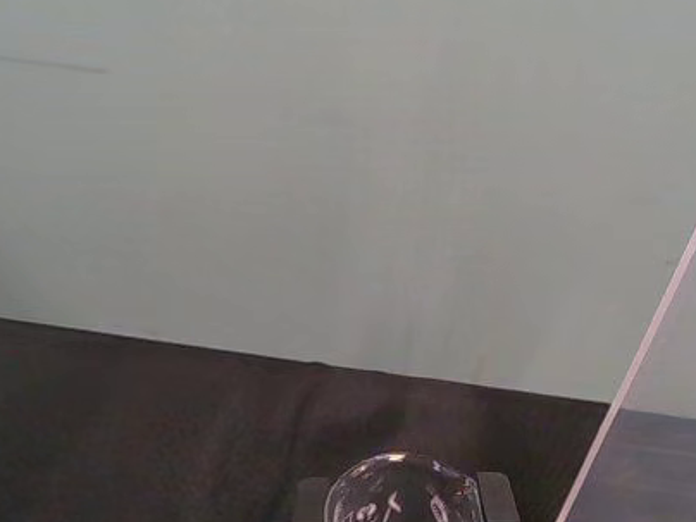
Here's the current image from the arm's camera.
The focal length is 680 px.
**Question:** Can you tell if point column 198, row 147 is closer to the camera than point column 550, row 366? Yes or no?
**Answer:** Yes.

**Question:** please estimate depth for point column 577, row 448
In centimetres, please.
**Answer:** 27.3

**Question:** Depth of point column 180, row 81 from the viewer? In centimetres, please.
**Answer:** 60.6

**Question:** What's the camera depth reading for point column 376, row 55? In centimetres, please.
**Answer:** 57.1

